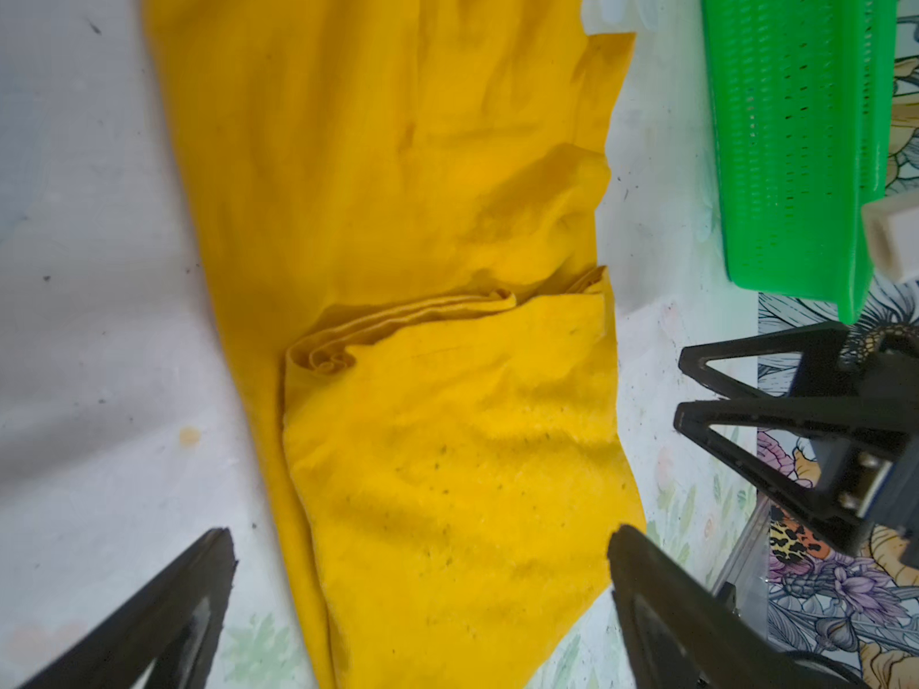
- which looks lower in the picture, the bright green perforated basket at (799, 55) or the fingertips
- The fingertips
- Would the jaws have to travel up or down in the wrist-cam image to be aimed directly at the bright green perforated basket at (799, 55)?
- Up
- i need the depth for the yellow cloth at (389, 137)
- 0.151 m
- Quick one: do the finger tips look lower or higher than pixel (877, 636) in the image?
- Higher
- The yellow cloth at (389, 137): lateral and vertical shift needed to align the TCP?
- Left 0.011 m, up 0.083 m
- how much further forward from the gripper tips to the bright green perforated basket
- 0.295 m
